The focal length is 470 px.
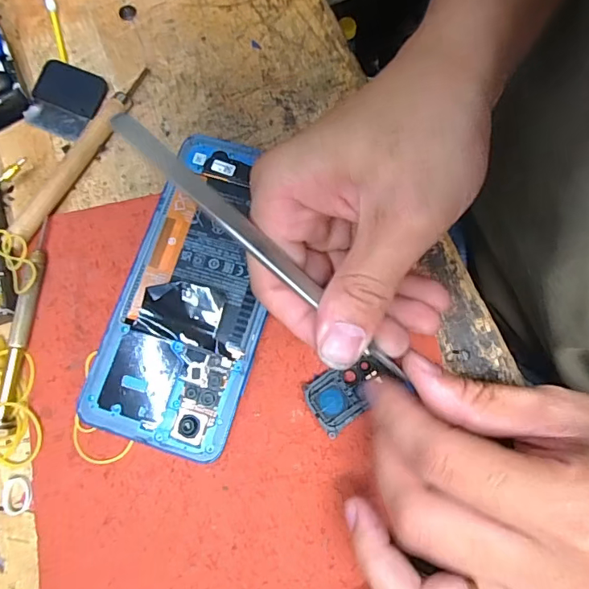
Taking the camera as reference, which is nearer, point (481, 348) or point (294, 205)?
point (294, 205)

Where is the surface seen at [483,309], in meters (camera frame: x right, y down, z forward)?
(0.095, 0.007, 0.240)

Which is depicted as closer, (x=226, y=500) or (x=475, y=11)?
(x=475, y=11)

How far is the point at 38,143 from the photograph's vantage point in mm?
263

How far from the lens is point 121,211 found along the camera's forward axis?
0.815 feet

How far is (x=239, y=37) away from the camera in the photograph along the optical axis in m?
0.278

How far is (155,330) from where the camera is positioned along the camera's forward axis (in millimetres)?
224

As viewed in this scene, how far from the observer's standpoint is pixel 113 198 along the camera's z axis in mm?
255

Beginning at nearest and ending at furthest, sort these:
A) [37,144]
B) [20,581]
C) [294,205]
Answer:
[294,205], [20,581], [37,144]

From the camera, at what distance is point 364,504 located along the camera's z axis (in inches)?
7.57

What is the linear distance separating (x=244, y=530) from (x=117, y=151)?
209 mm

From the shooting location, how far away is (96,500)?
0.215 m

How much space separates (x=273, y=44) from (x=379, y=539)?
265mm

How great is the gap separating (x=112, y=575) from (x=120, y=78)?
26.2 cm

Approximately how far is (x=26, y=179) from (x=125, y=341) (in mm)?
116

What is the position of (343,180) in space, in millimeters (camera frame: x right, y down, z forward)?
(18, -41, 168)

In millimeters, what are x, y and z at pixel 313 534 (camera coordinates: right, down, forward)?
(8, 107, 212)

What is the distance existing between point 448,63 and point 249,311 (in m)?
0.133

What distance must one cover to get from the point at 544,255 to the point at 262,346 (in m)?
0.174

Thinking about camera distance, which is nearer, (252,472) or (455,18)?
(455,18)

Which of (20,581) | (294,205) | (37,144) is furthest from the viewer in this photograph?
(37,144)

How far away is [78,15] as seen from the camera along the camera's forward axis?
28.2 centimetres

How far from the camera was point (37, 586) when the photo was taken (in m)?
0.211
